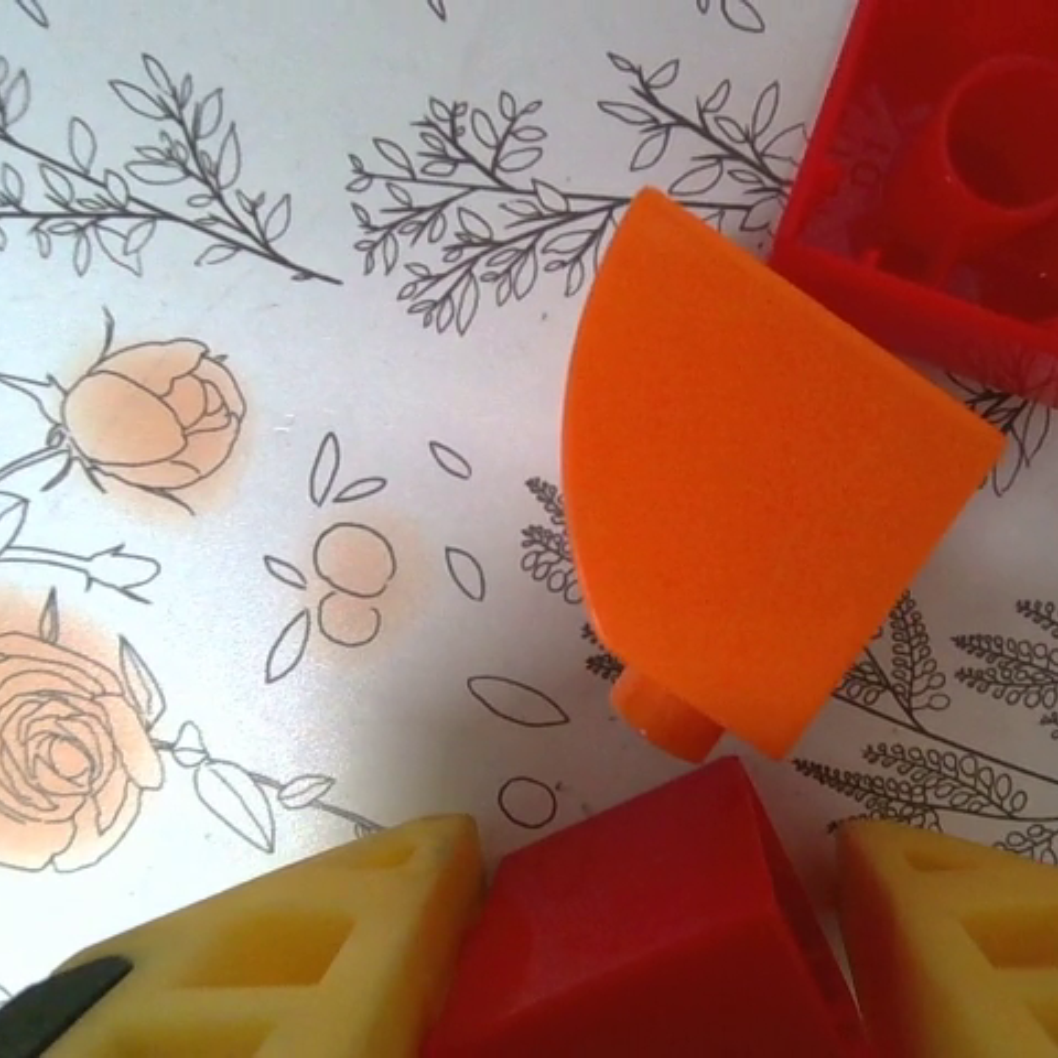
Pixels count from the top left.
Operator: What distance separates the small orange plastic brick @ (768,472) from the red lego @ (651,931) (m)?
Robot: 0.039 m
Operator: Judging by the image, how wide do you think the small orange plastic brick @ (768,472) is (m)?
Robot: 0.027 m
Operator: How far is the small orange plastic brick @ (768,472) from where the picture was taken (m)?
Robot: 0.061 m
